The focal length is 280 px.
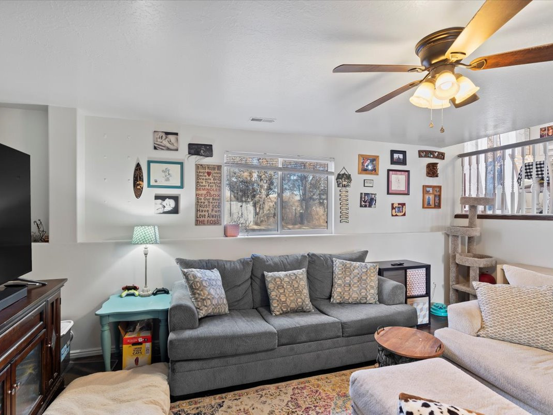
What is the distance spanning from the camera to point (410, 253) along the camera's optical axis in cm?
418

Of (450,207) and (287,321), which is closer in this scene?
(287,321)

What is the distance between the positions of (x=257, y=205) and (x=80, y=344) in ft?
7.82

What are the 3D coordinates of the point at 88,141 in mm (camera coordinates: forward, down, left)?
(2916, -693, 1994)

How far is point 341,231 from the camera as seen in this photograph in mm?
4007

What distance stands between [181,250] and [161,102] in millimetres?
1508

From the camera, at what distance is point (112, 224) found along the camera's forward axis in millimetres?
2992

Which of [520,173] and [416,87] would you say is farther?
[520,173]

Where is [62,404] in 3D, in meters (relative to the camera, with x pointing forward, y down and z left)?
(1.83, 1.31, 1.43)

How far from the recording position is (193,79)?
2.09 meters

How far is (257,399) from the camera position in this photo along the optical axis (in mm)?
2181

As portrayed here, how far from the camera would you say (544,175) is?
3.58 m

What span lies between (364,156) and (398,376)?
3.02m

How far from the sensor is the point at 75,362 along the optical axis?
2605mm

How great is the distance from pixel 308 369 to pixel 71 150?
9.84 feet

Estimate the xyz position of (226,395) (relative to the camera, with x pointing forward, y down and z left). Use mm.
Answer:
(2229, 1482, 402)

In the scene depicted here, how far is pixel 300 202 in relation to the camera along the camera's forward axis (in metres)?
3.89

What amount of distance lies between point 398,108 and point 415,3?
1520 mm

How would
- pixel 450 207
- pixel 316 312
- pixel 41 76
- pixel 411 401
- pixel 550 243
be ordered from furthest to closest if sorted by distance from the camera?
pixel 450 207 > pixel 550 243 > pixel 316 312 > pixel 41 76 > pixel 411 401

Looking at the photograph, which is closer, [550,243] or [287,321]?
[287,321]

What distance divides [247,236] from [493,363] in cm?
240

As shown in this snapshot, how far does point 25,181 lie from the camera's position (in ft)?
6.14

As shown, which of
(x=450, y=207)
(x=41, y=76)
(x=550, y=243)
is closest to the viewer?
(x=41, y=76)
